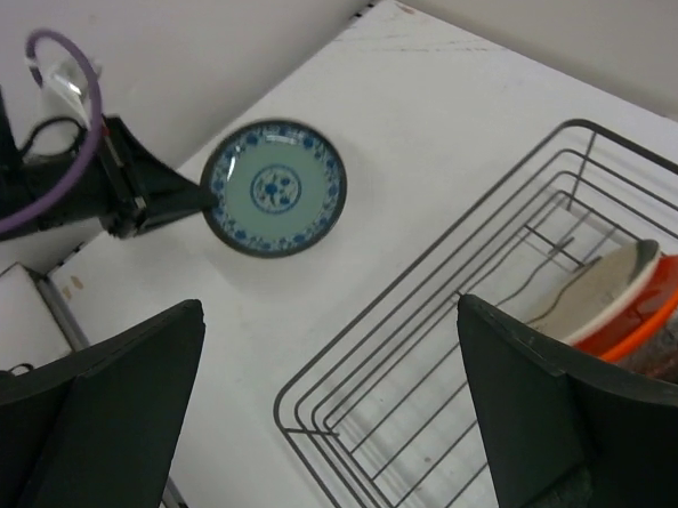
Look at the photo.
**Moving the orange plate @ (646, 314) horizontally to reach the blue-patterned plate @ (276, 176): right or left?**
Left.

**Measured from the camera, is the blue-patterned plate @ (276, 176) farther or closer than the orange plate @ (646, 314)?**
Farther.

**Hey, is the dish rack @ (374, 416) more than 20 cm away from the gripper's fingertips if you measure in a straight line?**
Yes.

